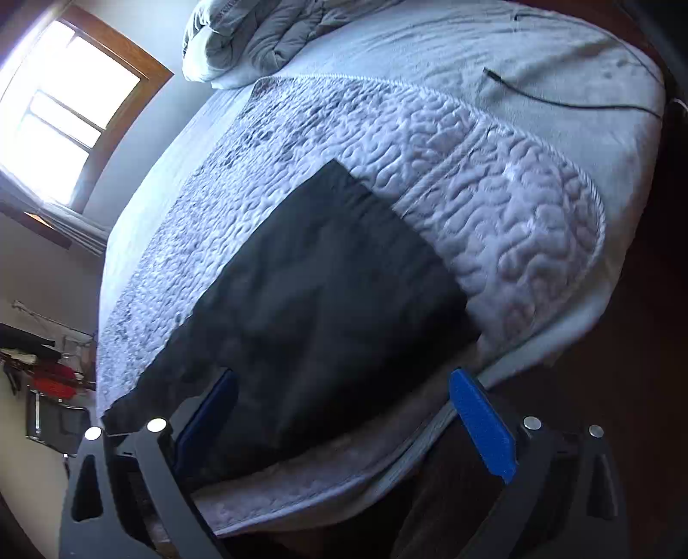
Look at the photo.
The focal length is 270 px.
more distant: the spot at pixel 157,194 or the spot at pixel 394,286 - the spot at pixel 157,194
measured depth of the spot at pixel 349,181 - 23 centimetres
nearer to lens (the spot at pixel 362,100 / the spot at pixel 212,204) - the spot at pixel 362,100
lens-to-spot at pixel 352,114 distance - 28 centimetres
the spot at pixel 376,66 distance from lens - 31 centimetres
